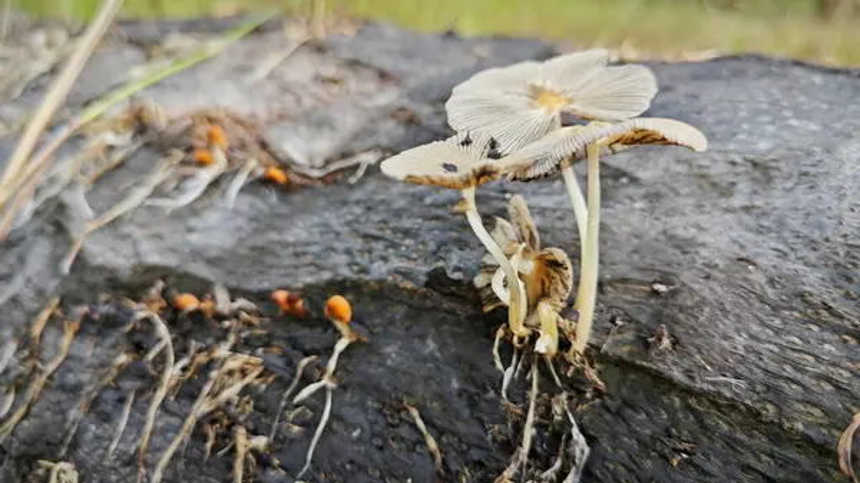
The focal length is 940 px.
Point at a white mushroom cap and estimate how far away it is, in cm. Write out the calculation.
Location: (548, 96)
Opposite edges: (447, 112), (655, 79)
Size in pixels = sqrt((655 - 447)^2 + (112 - 79)^2) = 211 px
True size ≈ 2.8 cm
Distance from the camera = focal length * true size / size in pixels = 940 * 2.8 / 211 = 12.5 cm
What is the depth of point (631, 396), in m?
0.12
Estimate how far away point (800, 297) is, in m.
0.12
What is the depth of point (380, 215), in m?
0.15
